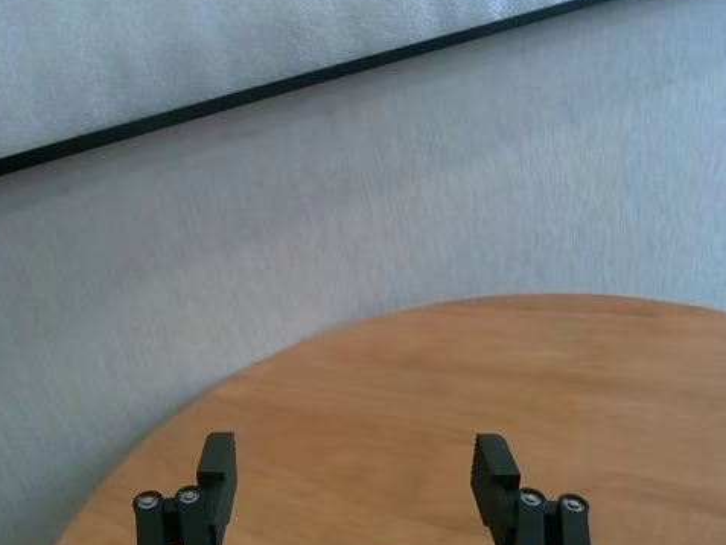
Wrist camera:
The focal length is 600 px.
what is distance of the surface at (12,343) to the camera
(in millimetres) Close to 457 millimetres.
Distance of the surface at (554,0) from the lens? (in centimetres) About 65.1 centimetres.
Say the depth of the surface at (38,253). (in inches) Roughly 17.8 inches from the viewpoint.
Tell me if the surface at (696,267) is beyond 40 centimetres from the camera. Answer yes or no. Yes
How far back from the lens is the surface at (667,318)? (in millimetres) Roughly 517 millimetres.
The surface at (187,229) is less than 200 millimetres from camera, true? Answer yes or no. No
